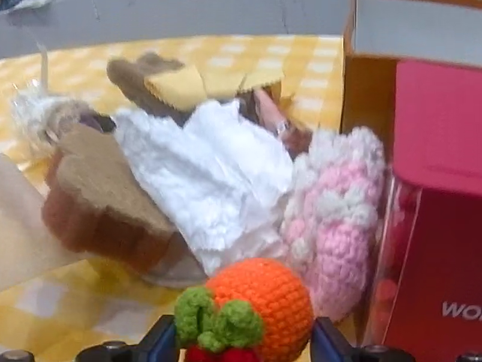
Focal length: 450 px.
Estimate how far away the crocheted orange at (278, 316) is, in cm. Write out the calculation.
Actual span ≈ 3.0 cm
Edges: (234, 263), (304, 347)
Span in pixels = √((304 − 234)² + (347 − 263)²) = 109 px
Depth = focal length × actual span ÷ span in pixels = 450 × 3.0 ÷ 109 = 12.4 cm
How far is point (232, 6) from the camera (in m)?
1.62
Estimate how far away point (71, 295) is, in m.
0.26
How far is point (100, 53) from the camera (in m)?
0.61
